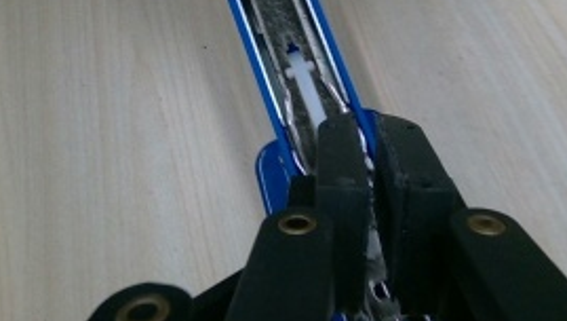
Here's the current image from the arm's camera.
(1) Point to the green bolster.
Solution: I can't spot any green bolster.
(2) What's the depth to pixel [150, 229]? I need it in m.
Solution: 0.163 metres
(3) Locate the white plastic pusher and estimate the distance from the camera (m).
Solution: [302, 79], 0.112 metres
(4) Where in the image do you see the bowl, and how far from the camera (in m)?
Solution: I'd need a view that shows the bowl, and this one doesn't.
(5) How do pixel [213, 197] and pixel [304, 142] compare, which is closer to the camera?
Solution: pixel [304, 142]
